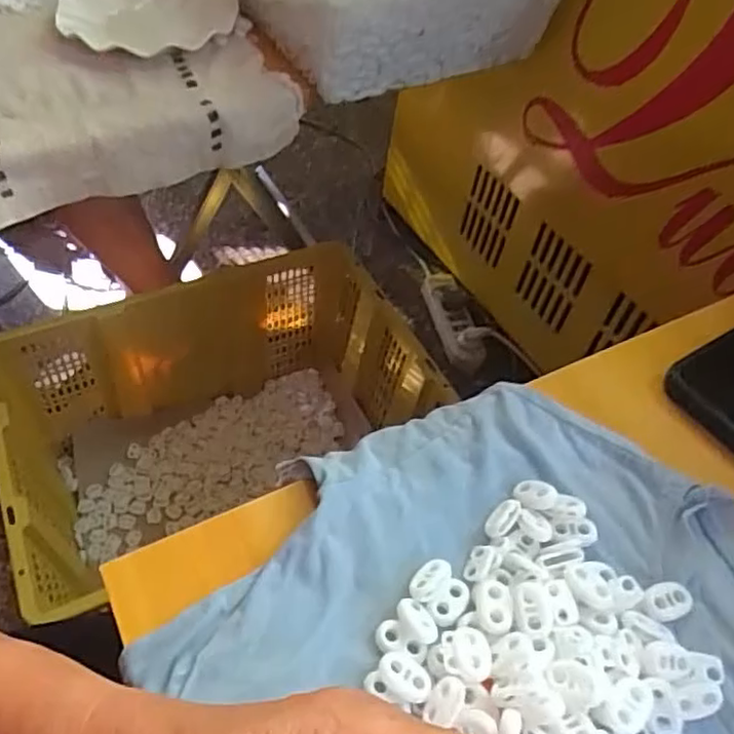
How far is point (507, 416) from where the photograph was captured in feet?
1.200

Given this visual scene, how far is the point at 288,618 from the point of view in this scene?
0.295 metres

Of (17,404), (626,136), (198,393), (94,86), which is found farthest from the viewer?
(198,393)

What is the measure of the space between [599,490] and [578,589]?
0.062 m

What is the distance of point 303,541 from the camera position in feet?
1.002

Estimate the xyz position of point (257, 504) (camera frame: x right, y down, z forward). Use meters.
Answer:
(-0.055, 0.068, 0.327)

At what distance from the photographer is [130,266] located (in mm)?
899

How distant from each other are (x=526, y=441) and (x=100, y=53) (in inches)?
21.88

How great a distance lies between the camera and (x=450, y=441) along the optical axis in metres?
0.355

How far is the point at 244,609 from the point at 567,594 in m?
0.142

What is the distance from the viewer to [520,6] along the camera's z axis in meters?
0.633

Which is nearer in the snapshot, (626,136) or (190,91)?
(190,91)

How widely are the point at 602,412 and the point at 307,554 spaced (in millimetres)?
196

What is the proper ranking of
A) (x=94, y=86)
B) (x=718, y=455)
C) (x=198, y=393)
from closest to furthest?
1. (x=718, y=455)
2. (x=94, y=86)
3. (x=198, y=393)

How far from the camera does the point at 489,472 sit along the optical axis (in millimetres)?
347

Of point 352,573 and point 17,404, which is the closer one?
point 352,573

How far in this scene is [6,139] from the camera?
542 mm

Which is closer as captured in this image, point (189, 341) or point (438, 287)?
point (189, 341)

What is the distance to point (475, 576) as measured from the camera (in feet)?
1.029

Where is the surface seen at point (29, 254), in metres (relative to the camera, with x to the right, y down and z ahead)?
(-0.595, -0.199, 1.115)

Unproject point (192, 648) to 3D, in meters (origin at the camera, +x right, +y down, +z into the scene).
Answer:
(-0.075, 0.119, 0.279)

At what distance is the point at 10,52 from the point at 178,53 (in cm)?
18.1

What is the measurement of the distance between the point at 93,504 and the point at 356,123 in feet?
3.042
